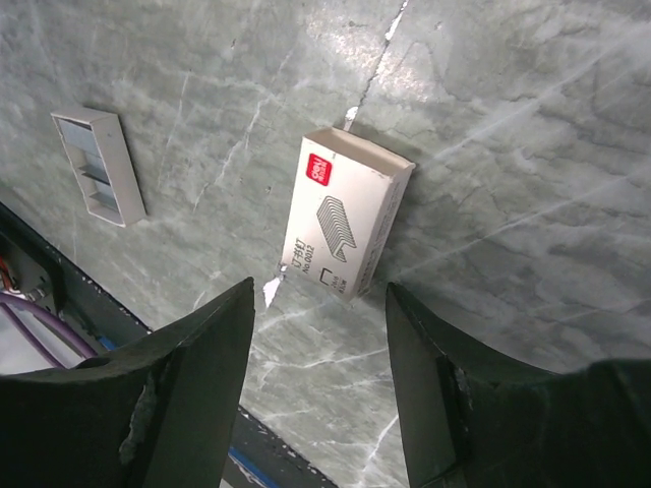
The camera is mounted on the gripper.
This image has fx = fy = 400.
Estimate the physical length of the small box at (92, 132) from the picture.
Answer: Approximately 5.8 centimeters.
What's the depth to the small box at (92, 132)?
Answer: Approximately 17.4 centimeters.
